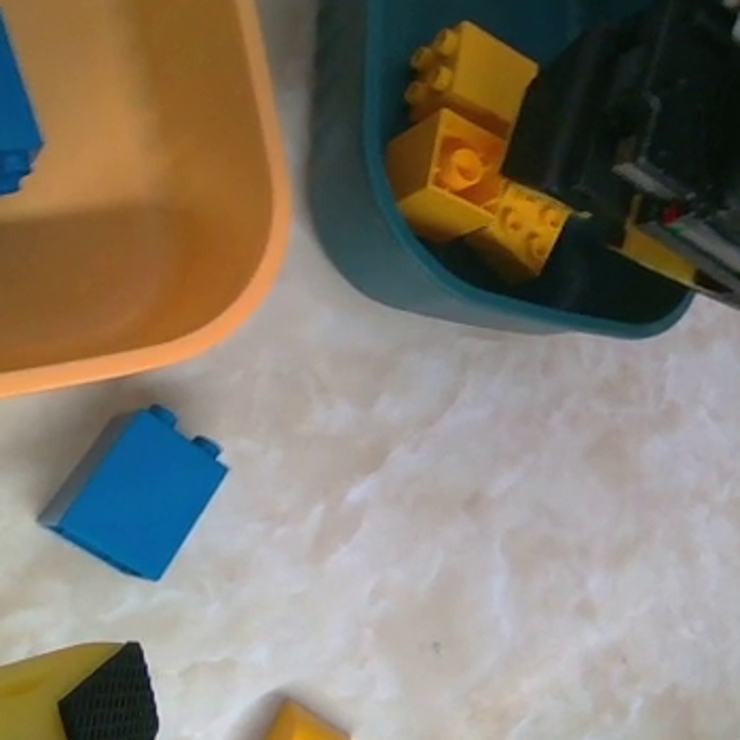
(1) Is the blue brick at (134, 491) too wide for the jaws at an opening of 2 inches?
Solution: nope
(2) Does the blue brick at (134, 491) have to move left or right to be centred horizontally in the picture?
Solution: right
